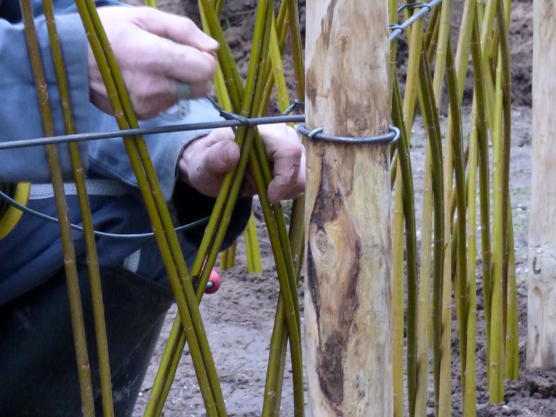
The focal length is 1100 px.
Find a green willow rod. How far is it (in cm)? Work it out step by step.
Location: (482, 174)
Opposite edges: (477, 7), (488, 365)
Apparent size = √((488 − 477)² + (365 − 7)²) = 358 px
Actual size ≈ 40.0 cm
Depth = focal length × actual size ÷ apparent size = 1100 × 40.0 ÷ 358 = 122.9 cm
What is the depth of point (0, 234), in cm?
85.9
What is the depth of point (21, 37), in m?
0.765
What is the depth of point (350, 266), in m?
0.776
